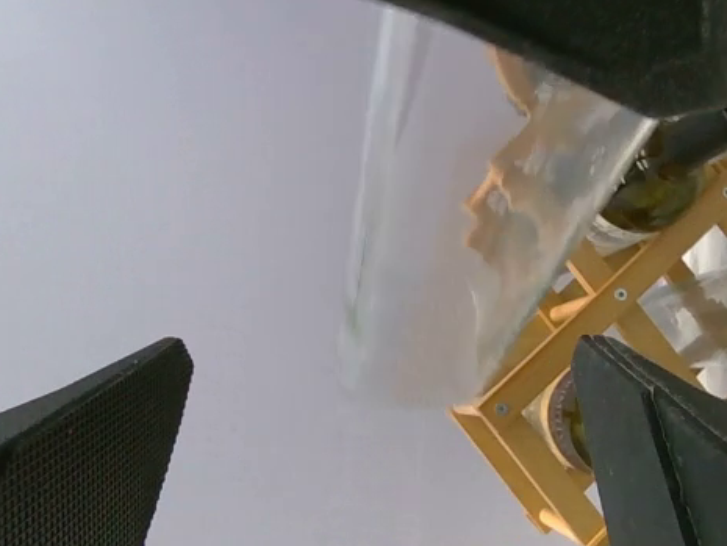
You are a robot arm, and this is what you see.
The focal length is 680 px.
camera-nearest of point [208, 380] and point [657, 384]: Point [657, 384]
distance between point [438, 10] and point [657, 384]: 7 centimeters
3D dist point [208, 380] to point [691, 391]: 56 centimeters
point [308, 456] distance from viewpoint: 62 centimeters
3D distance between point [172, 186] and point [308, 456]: 28 centimeters
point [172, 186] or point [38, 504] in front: Point [38, 504]
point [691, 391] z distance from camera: 11 centimeters
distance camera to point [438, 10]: 8 centimeters
